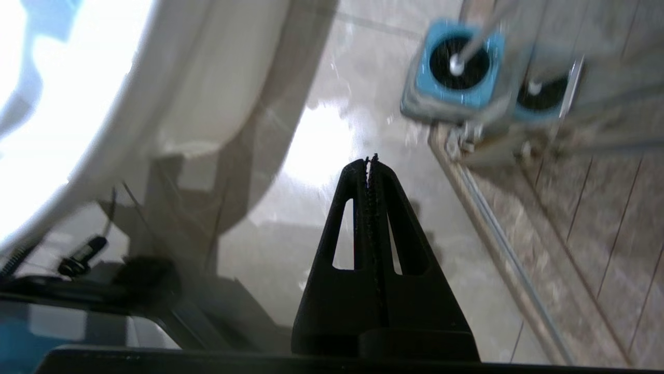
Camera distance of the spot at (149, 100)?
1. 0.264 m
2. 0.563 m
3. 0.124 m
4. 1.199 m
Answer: 1.
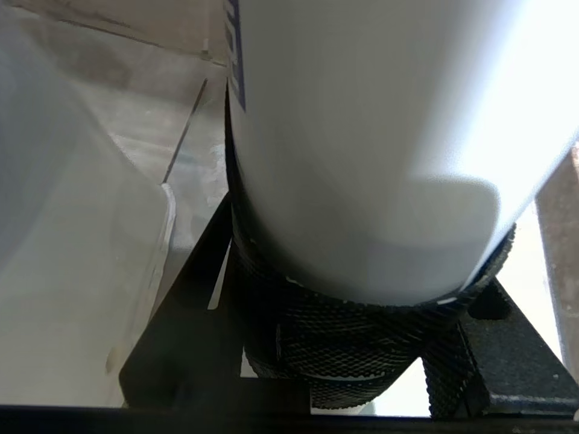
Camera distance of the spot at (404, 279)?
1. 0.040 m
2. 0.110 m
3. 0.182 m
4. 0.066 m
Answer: 4.
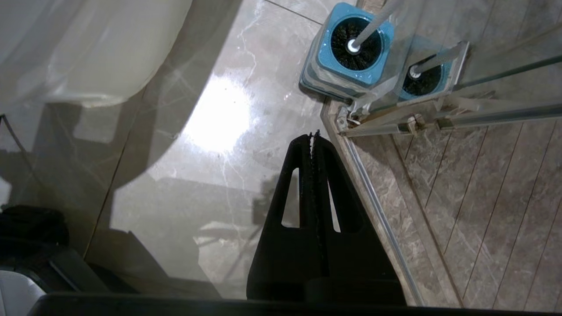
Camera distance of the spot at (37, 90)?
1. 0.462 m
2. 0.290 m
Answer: 2.
